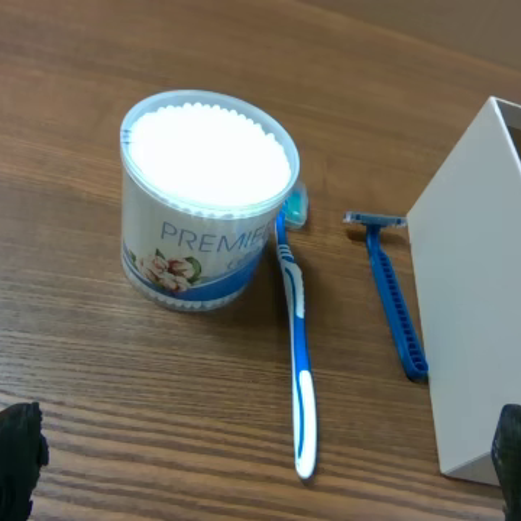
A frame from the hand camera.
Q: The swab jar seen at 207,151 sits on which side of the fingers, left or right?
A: To grasp the swab jar seen at 207,151, the jaws have to slide left.
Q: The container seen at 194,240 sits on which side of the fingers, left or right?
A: To grasp the container seen at 194,240, the jaws have to slide left.
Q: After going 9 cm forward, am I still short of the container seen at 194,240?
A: yes
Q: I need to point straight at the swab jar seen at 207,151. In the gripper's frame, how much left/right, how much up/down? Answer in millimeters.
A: In the end effector's frame, pointing the fingers straight at the swab jar seen at 207,151 calls for a shift of 28 mm to the left and 24 mm up.
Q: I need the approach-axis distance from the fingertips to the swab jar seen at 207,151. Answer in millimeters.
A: Ignoring sideways offset, the swab jar seen at 207,151 is ahead of the fingertips along the approach axis by 139 mm.
